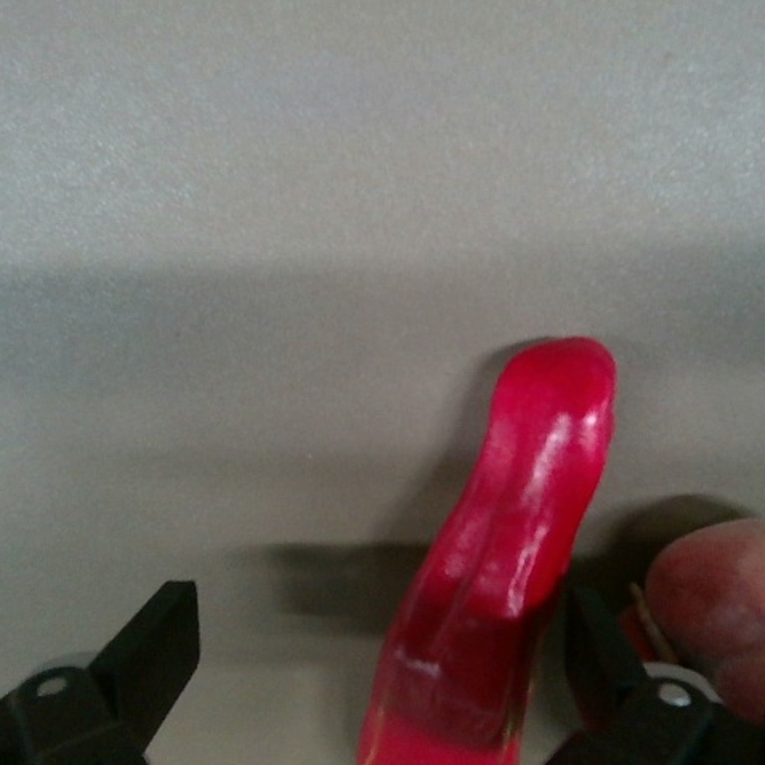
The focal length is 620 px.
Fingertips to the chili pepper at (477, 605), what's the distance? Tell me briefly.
4.1 cm away.
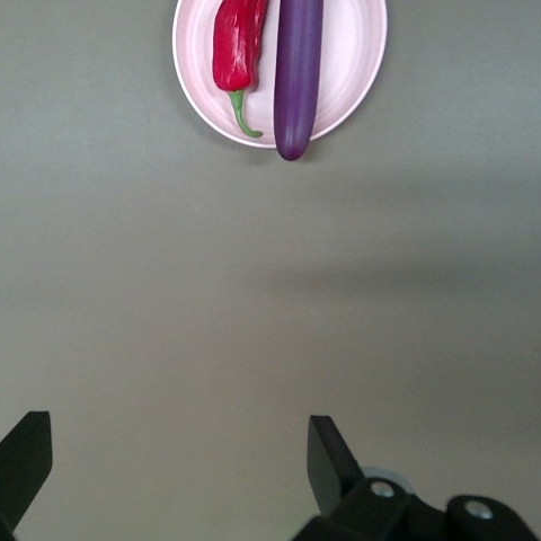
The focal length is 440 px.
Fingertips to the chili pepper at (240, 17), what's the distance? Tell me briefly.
37.6 cm away.
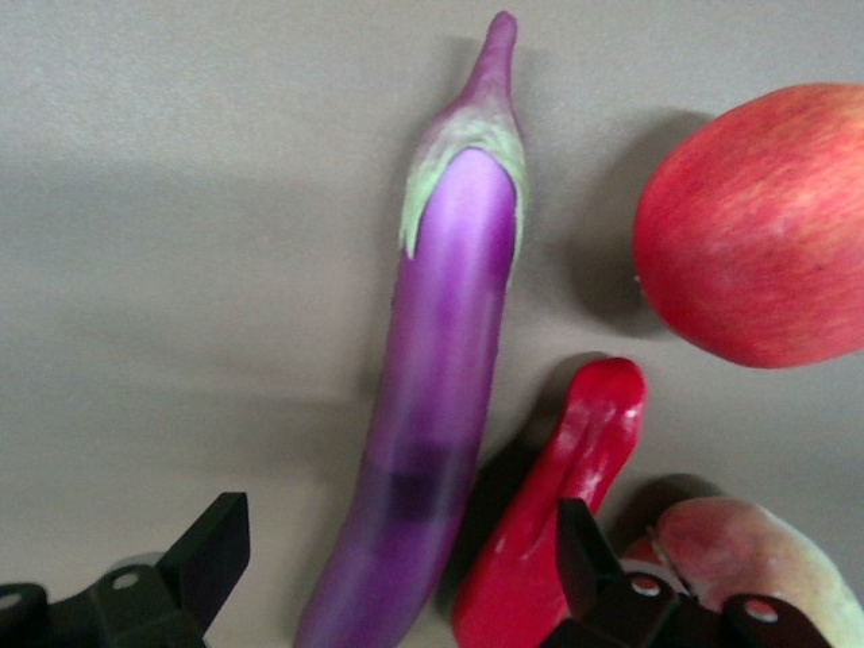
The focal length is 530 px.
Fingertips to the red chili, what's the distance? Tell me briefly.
6.0 cm away.
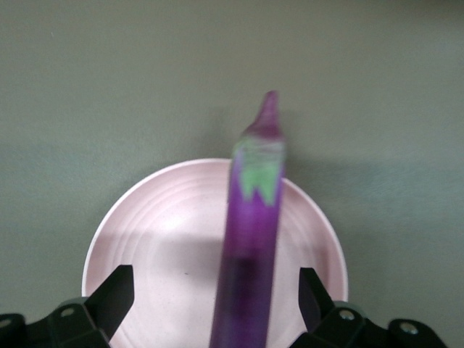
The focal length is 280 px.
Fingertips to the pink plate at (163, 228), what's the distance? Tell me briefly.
8.2 cm away.
